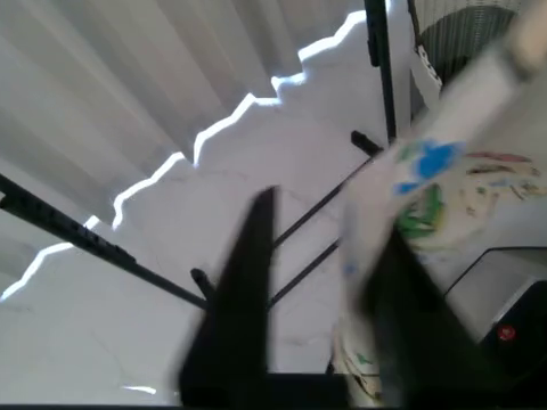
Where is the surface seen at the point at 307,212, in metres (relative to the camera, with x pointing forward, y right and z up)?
(1.220, 0.110, -0.026)

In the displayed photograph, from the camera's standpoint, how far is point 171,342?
113.0 centimetres

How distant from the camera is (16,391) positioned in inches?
47.20

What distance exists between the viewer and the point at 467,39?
110.9 centimetres

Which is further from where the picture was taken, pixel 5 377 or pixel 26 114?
pixel 5 377

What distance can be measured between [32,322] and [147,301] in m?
0.458

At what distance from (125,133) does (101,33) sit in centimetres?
33.3

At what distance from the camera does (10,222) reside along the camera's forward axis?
1298mm

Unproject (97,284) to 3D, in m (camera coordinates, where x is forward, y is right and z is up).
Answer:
(1.317, -0.621, -0.281)

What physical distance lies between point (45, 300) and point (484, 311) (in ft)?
4.585

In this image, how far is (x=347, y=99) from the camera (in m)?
1.404

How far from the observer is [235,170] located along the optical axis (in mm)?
1392

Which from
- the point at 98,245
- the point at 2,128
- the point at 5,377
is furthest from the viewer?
the point at 5,377

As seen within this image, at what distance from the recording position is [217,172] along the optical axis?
4.625ft

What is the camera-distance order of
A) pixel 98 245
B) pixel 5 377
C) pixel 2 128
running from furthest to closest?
pixel 5 377 → pixel 2 128 → pixel 98 245

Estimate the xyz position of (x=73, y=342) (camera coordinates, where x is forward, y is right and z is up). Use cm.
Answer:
(122.8, -66.0, -45.4)

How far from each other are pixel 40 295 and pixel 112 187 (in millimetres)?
475

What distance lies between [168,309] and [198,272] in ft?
0.492

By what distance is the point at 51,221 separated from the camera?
554 mm

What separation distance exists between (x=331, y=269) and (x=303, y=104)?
0.686 meters

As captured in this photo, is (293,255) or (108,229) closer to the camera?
(293,255)

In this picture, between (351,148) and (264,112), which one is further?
(264,112)

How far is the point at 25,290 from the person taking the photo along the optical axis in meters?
1.392
